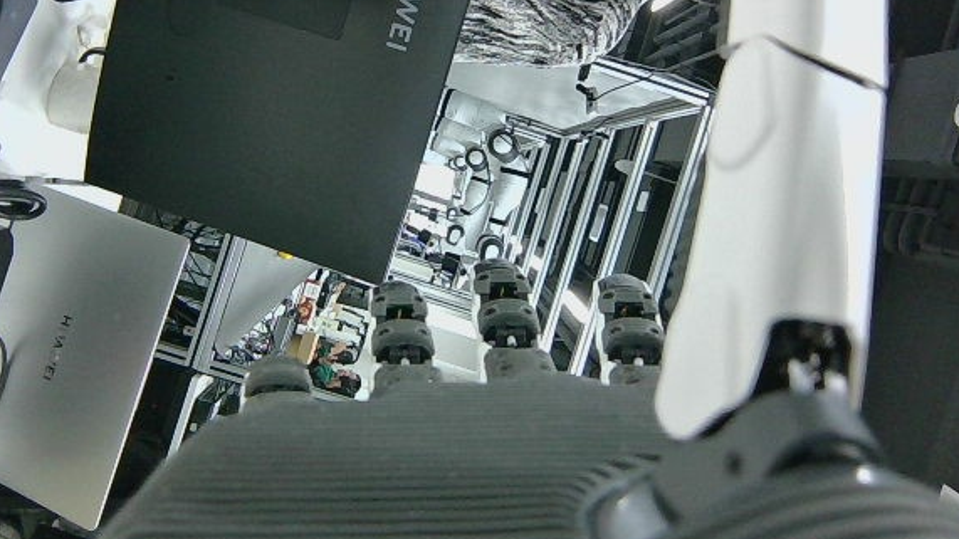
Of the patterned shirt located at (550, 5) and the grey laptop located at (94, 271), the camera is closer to the grey laptop.
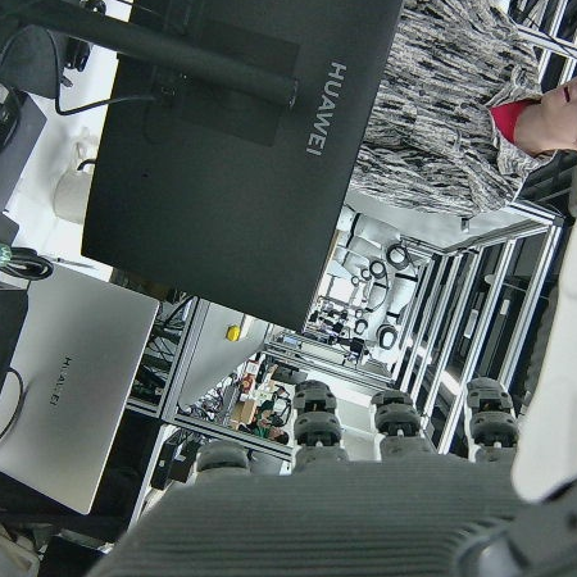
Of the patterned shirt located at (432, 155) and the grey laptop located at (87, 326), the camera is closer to the grey laptop.
